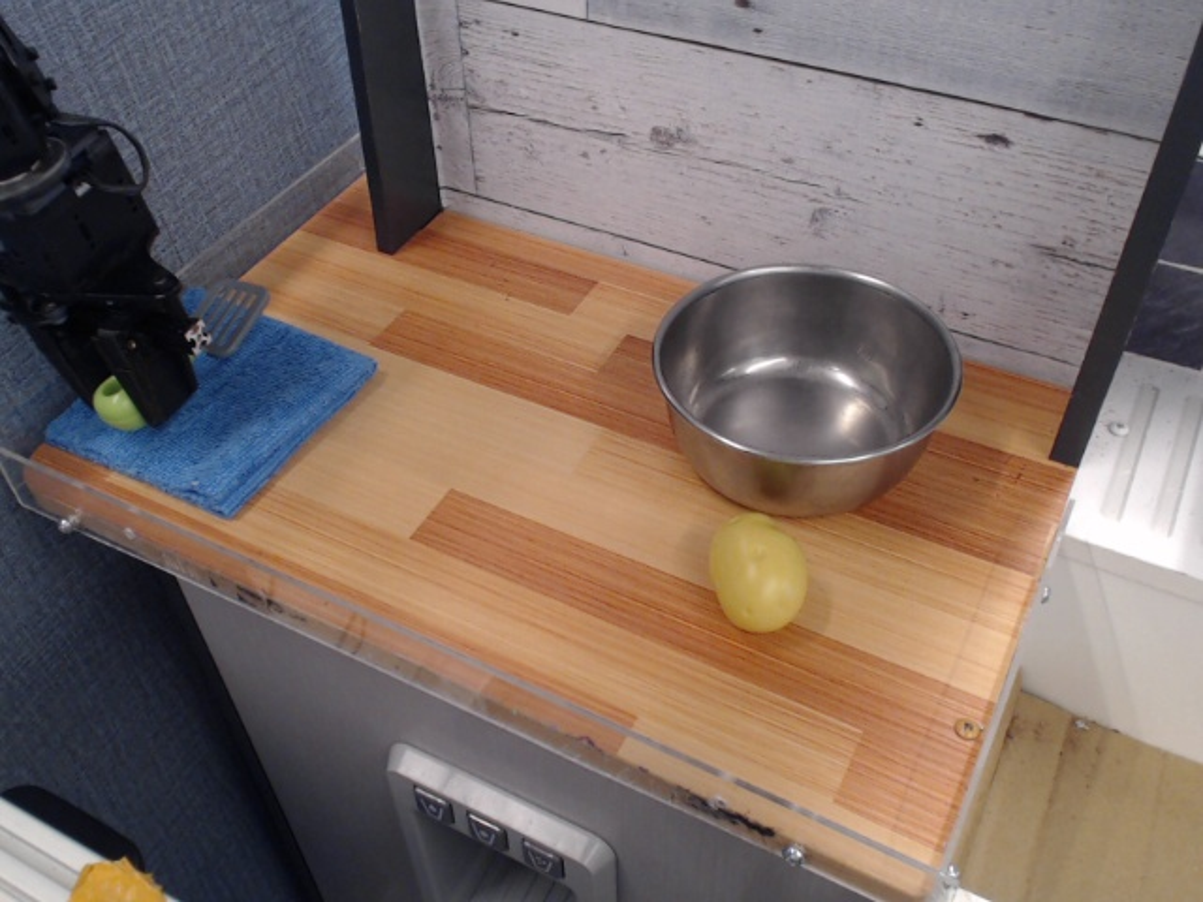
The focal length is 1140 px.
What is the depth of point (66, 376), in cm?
46.3
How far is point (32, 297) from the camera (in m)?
0.447
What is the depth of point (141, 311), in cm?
43.1
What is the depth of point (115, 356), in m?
0.434
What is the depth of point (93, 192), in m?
0.418
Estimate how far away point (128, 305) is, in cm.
43.0
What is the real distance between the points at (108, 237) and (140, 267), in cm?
1.7
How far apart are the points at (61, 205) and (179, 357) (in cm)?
7.7
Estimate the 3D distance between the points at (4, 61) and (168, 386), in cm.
13.1
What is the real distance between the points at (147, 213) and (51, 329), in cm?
5.9
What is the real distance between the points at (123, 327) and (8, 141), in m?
0.074
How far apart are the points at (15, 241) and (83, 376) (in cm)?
6.8
